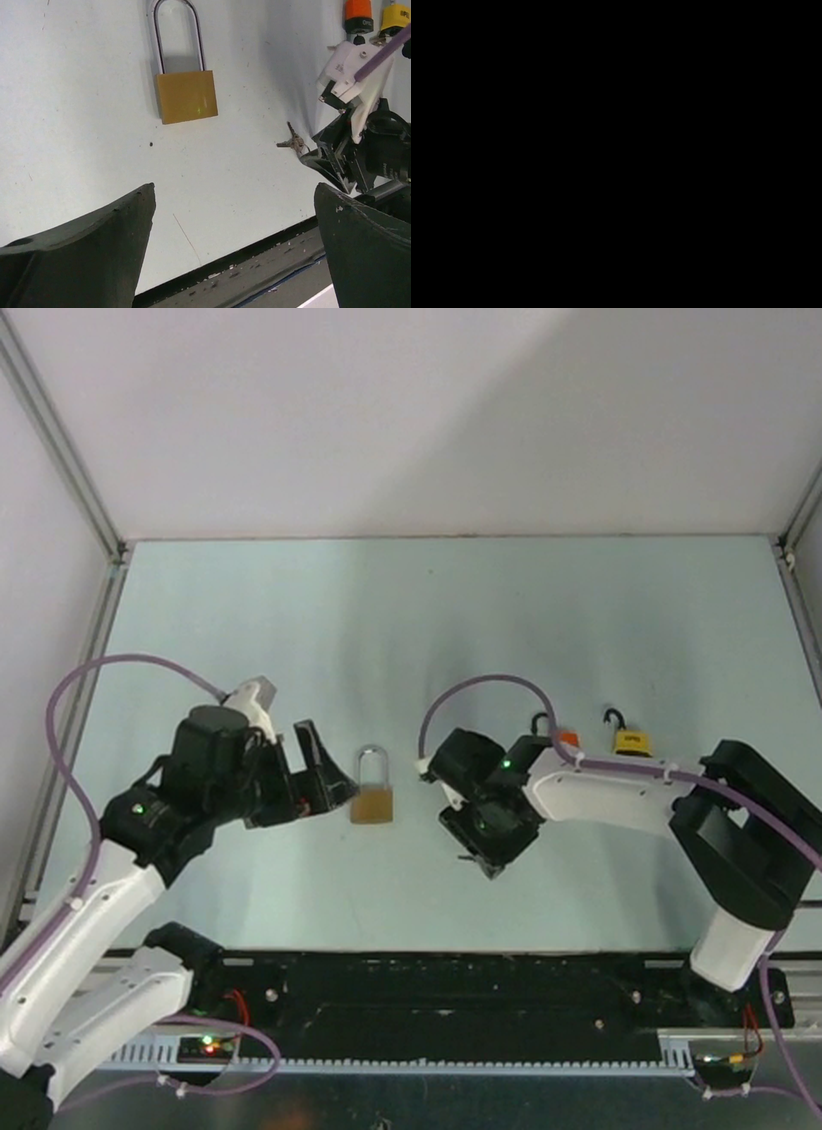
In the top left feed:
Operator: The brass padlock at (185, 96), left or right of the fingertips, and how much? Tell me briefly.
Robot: Best guess: 4.6cm left.
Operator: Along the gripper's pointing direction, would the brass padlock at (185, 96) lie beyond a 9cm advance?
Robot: Yes
